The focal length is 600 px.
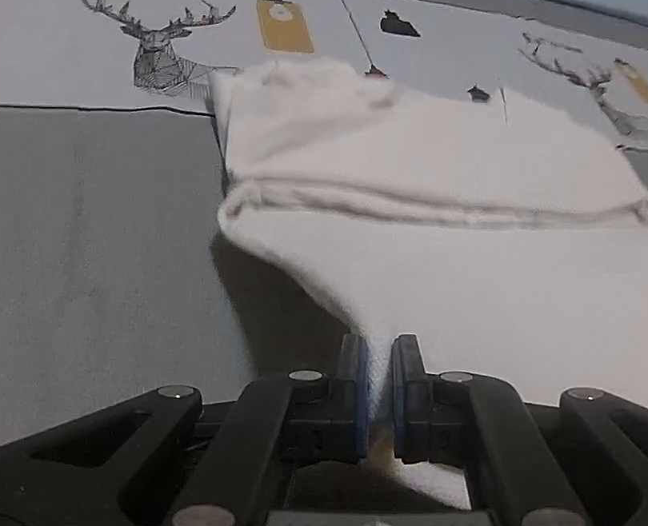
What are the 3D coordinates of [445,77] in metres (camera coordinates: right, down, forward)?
(0.149, -0.229, 0.706)

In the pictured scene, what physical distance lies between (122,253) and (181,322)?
72mm

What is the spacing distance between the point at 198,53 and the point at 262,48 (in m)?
0.077

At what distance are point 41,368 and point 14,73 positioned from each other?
1.052 ft

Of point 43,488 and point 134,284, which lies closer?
point 43,488

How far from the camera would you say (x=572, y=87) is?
0.786 metres

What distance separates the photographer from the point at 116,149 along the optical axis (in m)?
0.492

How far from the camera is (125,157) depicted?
490 mm

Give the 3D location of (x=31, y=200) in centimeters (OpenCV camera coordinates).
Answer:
(-23.4, -4.5, 43.6)

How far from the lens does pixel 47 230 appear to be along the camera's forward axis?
42.3cm

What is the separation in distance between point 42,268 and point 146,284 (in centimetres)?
7.9

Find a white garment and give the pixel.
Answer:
[598,301]

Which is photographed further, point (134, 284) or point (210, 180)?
point (210, 180)

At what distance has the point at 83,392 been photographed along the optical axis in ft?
1.174

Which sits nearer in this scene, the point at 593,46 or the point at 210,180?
the point at 210,180

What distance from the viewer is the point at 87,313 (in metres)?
0.393

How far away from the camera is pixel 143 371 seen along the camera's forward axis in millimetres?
380

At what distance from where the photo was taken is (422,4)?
0.826 metres
